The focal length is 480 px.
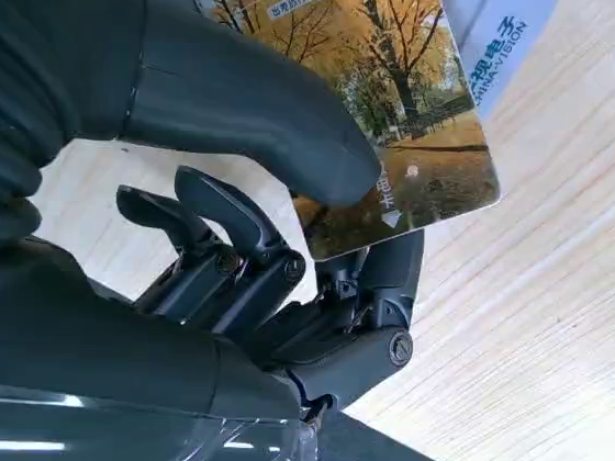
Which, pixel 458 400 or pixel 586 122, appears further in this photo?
pixel 458 400

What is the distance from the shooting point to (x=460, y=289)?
180 mm

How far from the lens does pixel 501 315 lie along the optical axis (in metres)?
0.186

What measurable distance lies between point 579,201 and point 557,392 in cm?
10.5

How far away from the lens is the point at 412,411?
0.226m

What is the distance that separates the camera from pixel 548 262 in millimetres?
168

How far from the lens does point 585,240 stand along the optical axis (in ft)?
0.528

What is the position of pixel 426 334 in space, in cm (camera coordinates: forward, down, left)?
(19.6, 4.4, -5.1)

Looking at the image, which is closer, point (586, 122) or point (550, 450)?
point (586, 122)

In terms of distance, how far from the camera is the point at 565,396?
0.209m

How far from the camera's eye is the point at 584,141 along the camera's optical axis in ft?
0.462

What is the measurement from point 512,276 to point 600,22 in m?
0.091

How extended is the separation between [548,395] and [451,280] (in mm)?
88

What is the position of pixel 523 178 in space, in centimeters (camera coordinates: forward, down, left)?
(15.1, -1.7, -7.2)

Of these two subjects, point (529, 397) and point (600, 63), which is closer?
point (600, 63)

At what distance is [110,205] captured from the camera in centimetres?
17.7

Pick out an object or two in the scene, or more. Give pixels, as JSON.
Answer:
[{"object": "card", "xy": [386, 92]}]

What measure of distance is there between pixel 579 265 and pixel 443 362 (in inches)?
2.86
